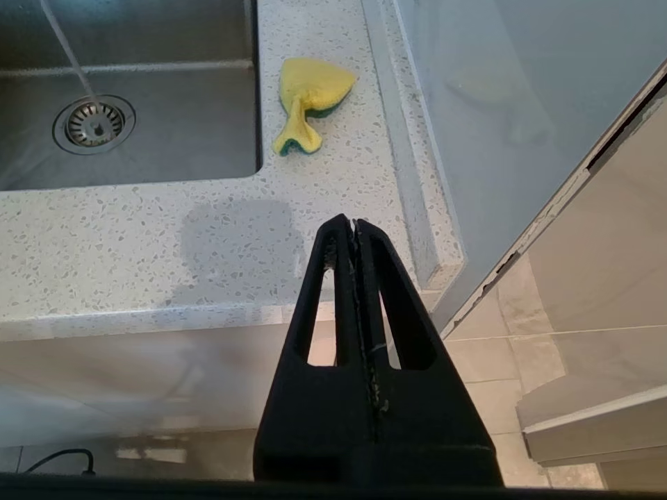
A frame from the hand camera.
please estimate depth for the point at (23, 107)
~63.0 cm.
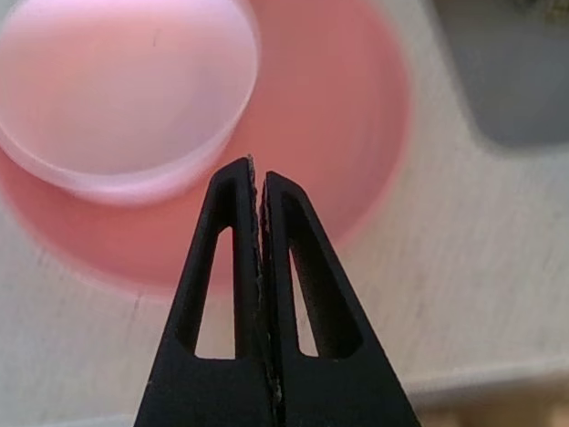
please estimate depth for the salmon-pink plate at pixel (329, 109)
~30.2 cm.
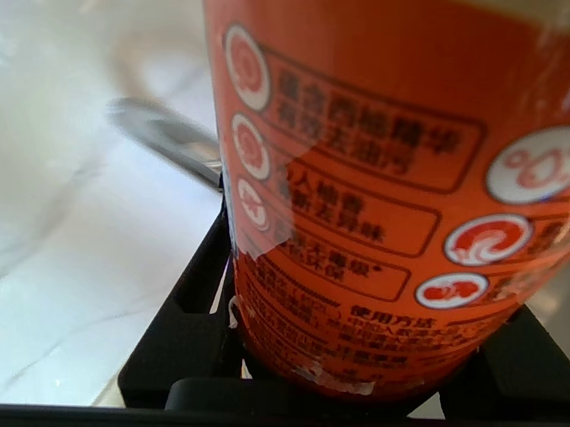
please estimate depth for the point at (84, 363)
~55.1 cm.
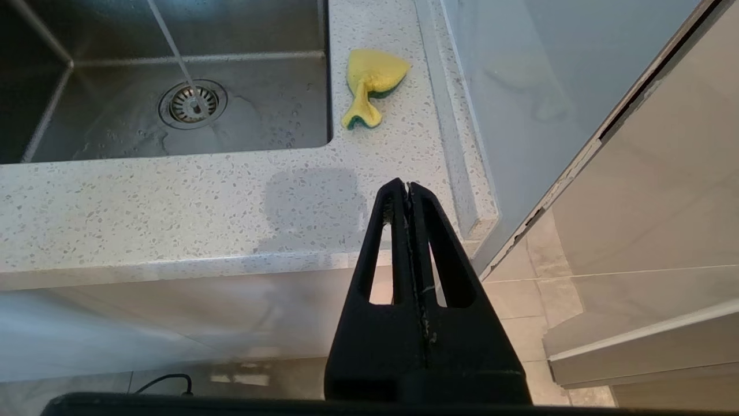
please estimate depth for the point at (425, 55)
~38.4 cm.
